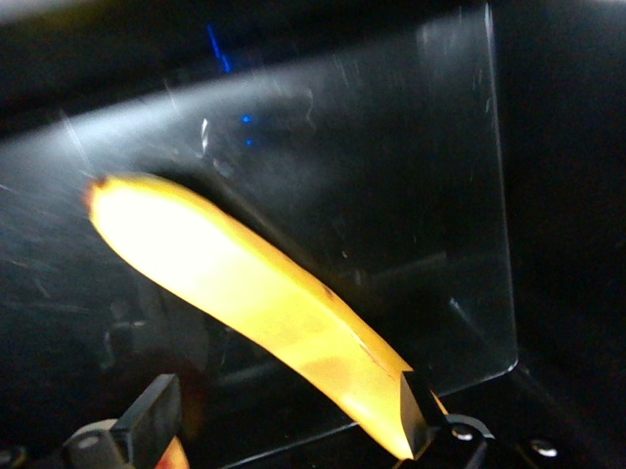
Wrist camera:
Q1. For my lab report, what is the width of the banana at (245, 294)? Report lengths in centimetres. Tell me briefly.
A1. To grasp the banana at (245, 294), the gripper must open about 3.9 cm.

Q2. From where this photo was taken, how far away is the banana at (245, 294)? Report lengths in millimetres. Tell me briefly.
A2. The camera is separated from the banana at (245, 294) by 161 mm.

